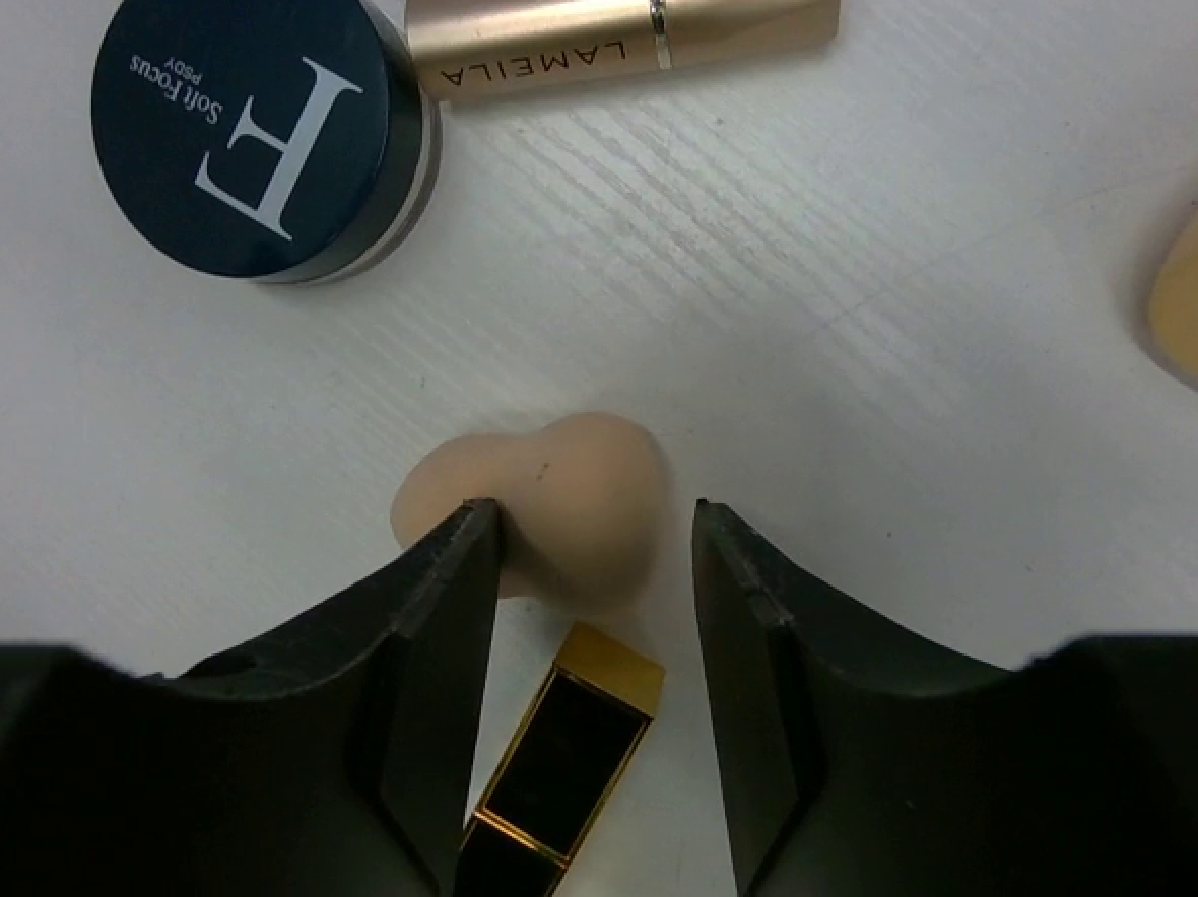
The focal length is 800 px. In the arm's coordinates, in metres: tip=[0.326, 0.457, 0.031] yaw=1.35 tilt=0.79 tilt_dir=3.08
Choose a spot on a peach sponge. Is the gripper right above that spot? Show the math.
Peach sponge: pixel (541, 502)
Spot straight below the gripper: (594, 518)
Error right in the picture ≈ -0.009 m
Error up in the picture ≈ 0.004 m
Picture right, in the arm's axes = (cos(yaw), sin(yaw)) = (cos(1.35), sin(1.35)) = (0.219, 0.976)
Picture up, in the arm's axes = (-sin(yaw), cos(yaw)) = (-0.976, 0.219)
Move = error right * picture right + error up * picture up = -0.009 * (0.219, 0.976) + 0.004 * (-0.976, 0.219) = (-0.006, -0.008) m
Goal = tip + move = (0.326, 0.457) + (-0.006, -0.008) = (0.320, 0.449) m
Length of the move = sqrt((-0.006)^2 + (-0.008)^2) = 0.010 m
Lined up (within 0.02 m)? 0.010 < 0.02, so yes
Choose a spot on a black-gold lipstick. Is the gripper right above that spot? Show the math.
Black-gold lipstick: pixel (561, 766)
Spot straight below the gripper: (594, 518)
Error right in the picture ≈ -0.007 m
Error up in the picture ≈ -0.050 m
Picture right, in the arm's axes = (cos(yaw), sin(yaw)) = (cos(1.35), sin(1.35)) = (0.219, 0.976)
Picture up, in the arm's axes = (-sin(yaw), cos(yaw)) = (-0.976, 0.219)
Move = error right * picture right + error up * picture up = -0.007 * (0.219, 0.976) + (-0.050) * (-0.976, 0.219) = (0.047, -0.018) m
Goal = tip + move = (0.326, 0.457) + (0.047, -0.018) = (0.373, 0.439) m
Length of the move = sqrt(0.047^2 + (-0.018)^2) = 0.050 m
Lined up (within 0.02 m)? 0.050 >= 0.02, so no
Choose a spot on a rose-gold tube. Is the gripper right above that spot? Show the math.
Rose-gold tube: pixel (620, 13)
Spot straight below the gripper: (594, 518)
Error right in the picture ≈ 0.006 m
Error up in the picture ≈ 0.093 m
Picture right, in the arm's axes = (cos(yaw), sin(yaw)) = (cos(1.35), sin(1.35)) = (0.219, 0.976)
Picture up, in the arm's axes = (-sin(yaw), cos(yaw)) = (-0.976, 0.219)
Move = error right * picture right + error up * picture up = 0.006 * (0.219, 0.976) + 0.093 * (-0.976, 0.219) = (-0.089, 0.026) m
Goal = tip + move = (0.326, 0.457) + (-0.089, 0.026) = (0.237, 0.483) m
Length of the move = sqrt((-0.089)^2 + 0.026^2) = 0.093 m
Lined up (within 0.02 m)? 0.093 >= 0.02, so no
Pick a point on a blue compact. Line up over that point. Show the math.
Blue compact: pixel (256, 106)
Spot straight below the gripper: (594, 518)
Error right in the picture ≈ -0.063 m
Error up in the picture ≈ 0.078 m
Picture right, in the arm's axes = (cos(yaw), sin(yaw)) = (cos(1.35), sin(1.35)) = (0.219, 0.976)
Picture up, in the arm's axes = (-sin(yaw), cos(yaw)) = (-0.976, 0.219)
Move = error right * picture right + error up * picture up = -0.063 * (0.219, 0.976) + 0.078 * (-0.976, 0.219) = (-0.090, -0.044) m
Goal = tip + move = (0.326, 0.457) + (-0.090, -0.044) = (0.236, 0.413) m
Length of the move = sqrt((-0.090)^2 + (-0.044)^2) = 0.100 m
Lined up before the move (within 0.02 m)? 0.100 >= 0.02, so no
